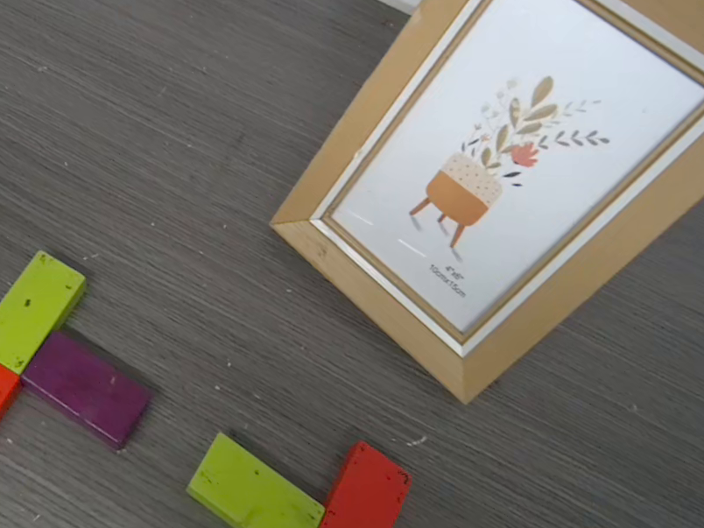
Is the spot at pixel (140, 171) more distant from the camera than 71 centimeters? No
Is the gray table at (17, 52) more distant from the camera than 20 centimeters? Yes
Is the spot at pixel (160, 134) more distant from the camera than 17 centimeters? Yes
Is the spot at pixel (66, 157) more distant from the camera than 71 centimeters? No
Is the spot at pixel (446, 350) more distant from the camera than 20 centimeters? Yes
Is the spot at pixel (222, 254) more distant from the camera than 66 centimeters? No
